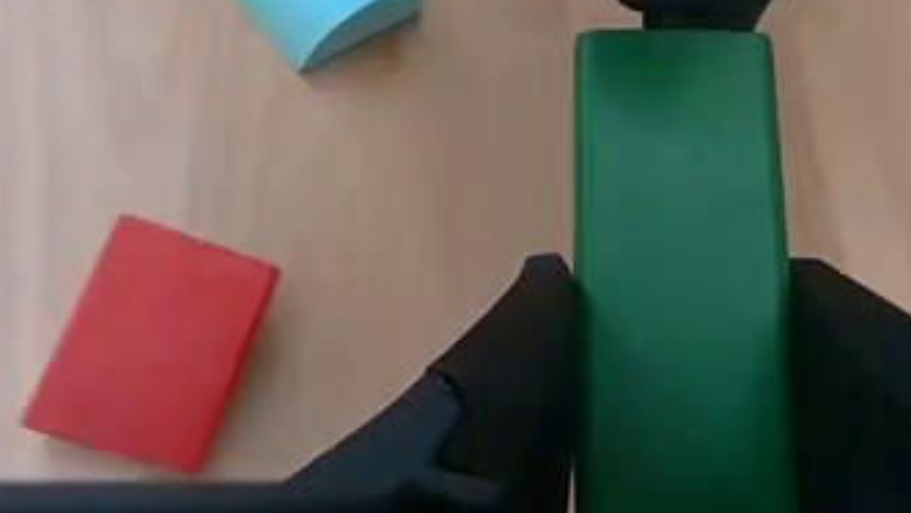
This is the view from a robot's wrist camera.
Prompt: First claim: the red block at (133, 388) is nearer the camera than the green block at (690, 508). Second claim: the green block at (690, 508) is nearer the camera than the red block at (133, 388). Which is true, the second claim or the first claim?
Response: The second claim.

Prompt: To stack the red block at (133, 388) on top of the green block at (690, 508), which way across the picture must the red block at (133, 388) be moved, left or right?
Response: Right.

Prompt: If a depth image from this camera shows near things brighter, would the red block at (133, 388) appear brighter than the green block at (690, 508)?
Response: No.

